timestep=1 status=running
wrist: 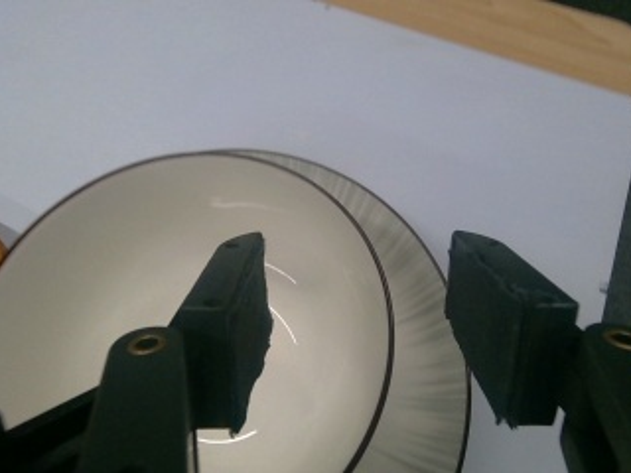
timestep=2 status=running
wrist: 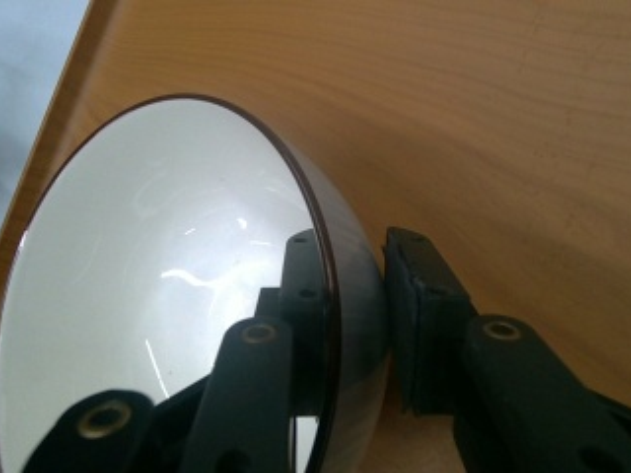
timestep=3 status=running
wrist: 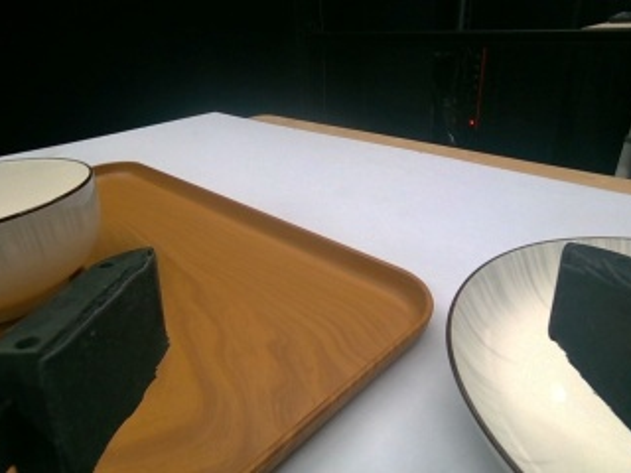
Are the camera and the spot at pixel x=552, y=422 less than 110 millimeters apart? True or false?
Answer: False.
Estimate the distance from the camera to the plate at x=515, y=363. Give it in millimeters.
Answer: Approximately 174 millimeters.
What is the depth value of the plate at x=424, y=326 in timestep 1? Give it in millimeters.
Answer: Approximately 156 millimeters.
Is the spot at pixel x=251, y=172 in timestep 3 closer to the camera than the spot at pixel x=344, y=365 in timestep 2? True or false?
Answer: False.
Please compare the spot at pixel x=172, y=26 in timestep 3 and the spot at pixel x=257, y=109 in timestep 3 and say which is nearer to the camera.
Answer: The spot at pixel x=172, y=26 in timestep 3.
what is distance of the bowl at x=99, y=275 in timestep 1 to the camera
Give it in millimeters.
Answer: Approximately 143 millimeters.
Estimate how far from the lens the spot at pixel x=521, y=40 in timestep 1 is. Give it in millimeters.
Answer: Approximately 278 millimeters.
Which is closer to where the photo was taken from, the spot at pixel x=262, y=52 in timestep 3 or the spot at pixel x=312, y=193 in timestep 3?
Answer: The spot at pixel x=312, y=193 in timestep 3.
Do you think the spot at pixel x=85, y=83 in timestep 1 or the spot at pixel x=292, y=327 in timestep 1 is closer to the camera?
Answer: The spot at pixel x=292, y=327 in timestep 1.
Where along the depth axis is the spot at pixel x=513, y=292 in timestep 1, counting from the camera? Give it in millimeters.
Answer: Approximately 73 millimeters.
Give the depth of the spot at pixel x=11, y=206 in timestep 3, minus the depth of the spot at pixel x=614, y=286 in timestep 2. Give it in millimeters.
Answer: 159 millimeters.
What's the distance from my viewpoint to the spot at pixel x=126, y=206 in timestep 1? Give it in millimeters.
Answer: Approximately 137 millimeters.
